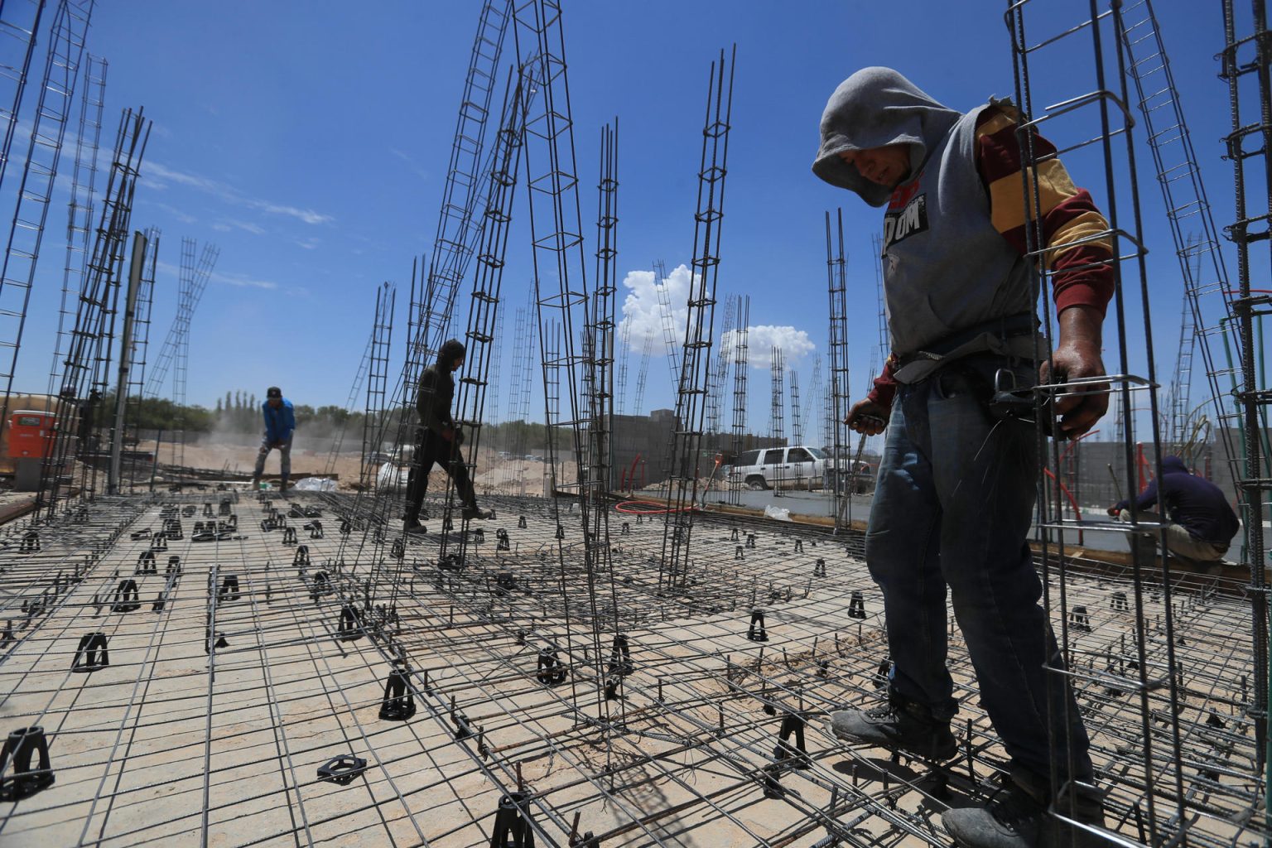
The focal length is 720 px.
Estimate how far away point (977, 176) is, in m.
1.593
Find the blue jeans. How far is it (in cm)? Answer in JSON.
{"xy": [970, 558], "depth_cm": 155.4}
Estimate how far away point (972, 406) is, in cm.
158.1
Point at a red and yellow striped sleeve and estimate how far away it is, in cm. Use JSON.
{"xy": [1057, 213], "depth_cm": 146.6}
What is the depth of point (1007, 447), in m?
1.544
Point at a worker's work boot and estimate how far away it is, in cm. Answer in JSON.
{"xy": [897, 729], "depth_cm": 170.1}
